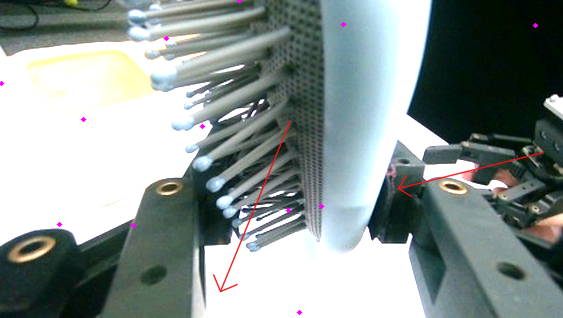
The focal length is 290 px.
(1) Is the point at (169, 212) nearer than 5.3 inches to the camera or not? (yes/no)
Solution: Yes
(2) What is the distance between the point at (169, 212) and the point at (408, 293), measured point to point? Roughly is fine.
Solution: approx 11 inches
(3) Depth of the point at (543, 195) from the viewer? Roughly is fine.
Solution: Somewhere near 10 inches.
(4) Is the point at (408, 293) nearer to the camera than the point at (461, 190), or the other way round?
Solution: The point at (461, 190) is closer to the camera.
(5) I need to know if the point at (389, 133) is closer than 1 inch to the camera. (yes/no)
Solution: No
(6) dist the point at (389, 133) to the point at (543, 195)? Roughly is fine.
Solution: Roughly 11 inches.
